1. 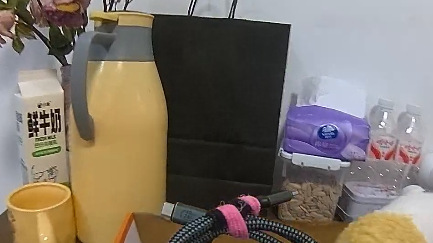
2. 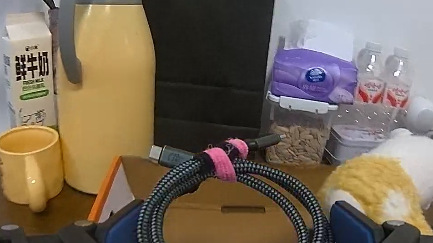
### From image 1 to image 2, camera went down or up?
down

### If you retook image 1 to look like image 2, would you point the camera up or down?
down

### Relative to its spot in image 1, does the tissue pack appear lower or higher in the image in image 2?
higher

